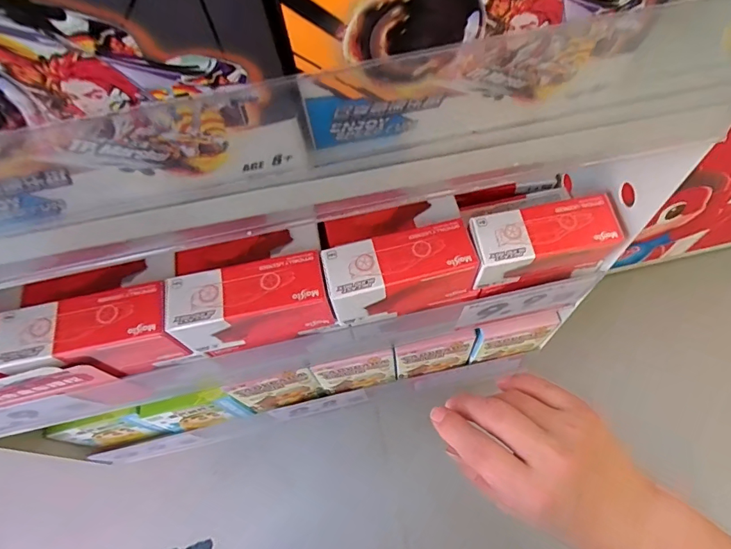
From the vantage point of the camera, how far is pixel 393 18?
0.122 metres

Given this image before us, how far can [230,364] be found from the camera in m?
0.314

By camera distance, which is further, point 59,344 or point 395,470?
point 395,470

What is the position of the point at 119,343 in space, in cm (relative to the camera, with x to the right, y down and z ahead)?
(-12.9, 3.6, 25.1)

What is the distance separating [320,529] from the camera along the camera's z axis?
57.9 cm

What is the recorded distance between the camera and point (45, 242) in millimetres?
170

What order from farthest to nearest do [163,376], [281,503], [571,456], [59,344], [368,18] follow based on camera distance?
[281,503] > [163,376] > [59,344] > [571,456] > [368,18]

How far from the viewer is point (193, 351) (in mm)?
281

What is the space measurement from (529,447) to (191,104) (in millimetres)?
220

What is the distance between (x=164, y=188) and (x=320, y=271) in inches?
4.37

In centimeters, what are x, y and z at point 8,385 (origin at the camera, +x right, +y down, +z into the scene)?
(-18.8, 5.9, 25.8)

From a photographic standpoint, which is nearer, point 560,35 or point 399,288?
point 560,35

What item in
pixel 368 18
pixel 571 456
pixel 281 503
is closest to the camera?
pixel 368 18

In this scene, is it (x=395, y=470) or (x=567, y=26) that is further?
(x=395, y=470)

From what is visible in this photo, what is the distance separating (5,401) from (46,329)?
0.061 metres

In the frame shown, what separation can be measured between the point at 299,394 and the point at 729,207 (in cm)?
50.0

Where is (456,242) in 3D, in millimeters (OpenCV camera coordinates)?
(53, -19, 259)

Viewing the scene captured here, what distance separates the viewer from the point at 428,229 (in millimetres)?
266

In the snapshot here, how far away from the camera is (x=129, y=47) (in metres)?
0.116

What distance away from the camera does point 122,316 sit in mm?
256

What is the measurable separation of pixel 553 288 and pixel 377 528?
1.412 feet

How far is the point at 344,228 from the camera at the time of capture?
0.289m

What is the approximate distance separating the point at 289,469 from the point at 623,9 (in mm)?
595
